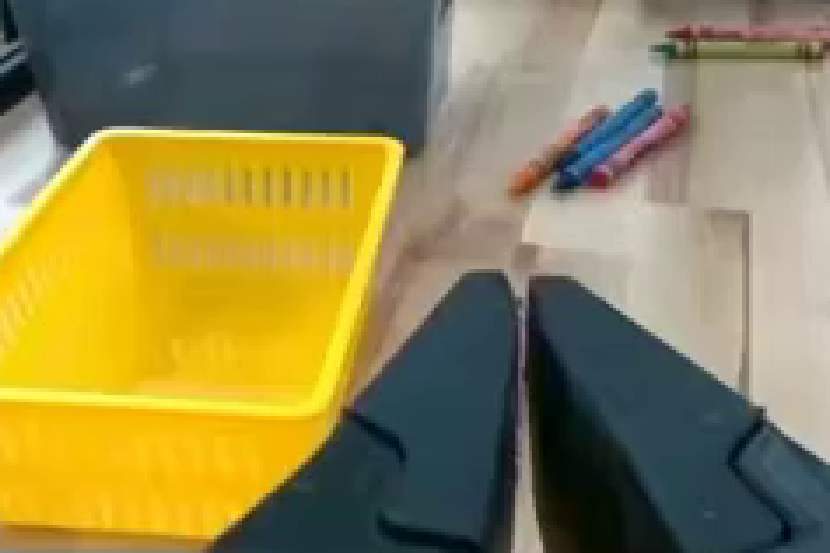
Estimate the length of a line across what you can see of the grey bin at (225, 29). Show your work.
True size ≈ 19.1 cm
Edges: (11, 25), (445, 34)
Size in pixels = sqrt((445 - 11)^2 + (34 - 25)^2) = 434 px
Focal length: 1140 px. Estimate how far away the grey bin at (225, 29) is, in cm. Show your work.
Distance from the camera = focal length * true size / size in pixels = 1140 * 19.1 / 434 = 50.2 cm
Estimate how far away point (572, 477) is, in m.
0.085
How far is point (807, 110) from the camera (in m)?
0.548
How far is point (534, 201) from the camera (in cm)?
47.4
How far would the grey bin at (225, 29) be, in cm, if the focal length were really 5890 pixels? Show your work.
Distance from the camera = focal length * true size / size in pixels = 5890 * 19.1 / 434 = 259.2 cm
